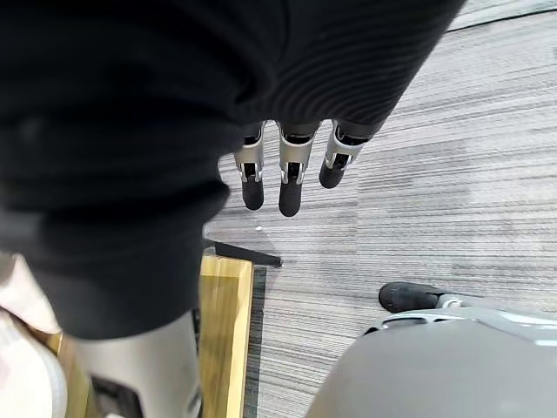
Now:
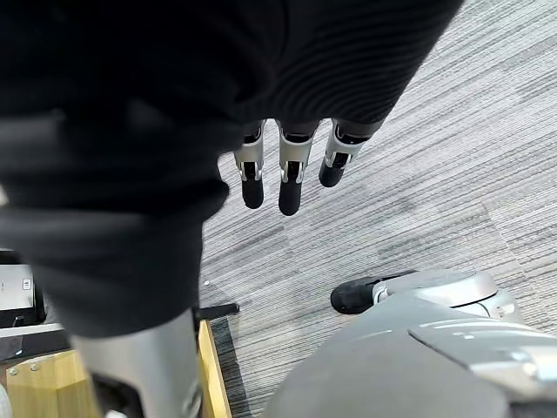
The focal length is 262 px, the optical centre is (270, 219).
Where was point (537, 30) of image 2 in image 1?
out of view
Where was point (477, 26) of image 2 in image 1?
out of view
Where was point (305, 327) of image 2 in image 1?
[341, 307]
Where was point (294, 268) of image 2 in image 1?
[352, 248]
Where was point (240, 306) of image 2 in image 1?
[284, 262]
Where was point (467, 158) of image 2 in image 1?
out of view
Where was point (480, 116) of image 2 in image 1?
out of view
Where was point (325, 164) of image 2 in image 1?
on the gripper
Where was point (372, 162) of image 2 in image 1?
[487, 169]
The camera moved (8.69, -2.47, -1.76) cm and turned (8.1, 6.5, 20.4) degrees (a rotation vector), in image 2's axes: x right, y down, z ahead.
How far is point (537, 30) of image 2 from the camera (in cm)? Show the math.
In image 1: out of view, so can't triangulate
Depth ≈ 48.4 cm
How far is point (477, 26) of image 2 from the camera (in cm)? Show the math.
In image 1: out of view, so can't triangulate
Depth ≈ 53.1 cm
